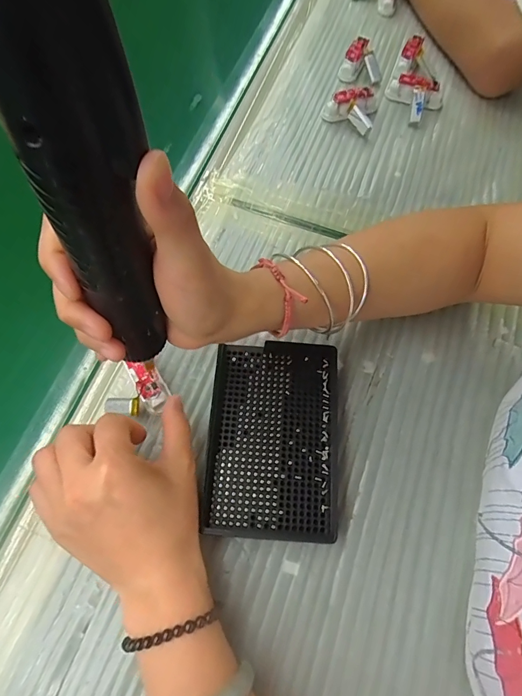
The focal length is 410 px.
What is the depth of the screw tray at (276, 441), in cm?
30.4
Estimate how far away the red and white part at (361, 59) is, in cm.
48.4
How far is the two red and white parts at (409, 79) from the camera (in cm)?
47.2
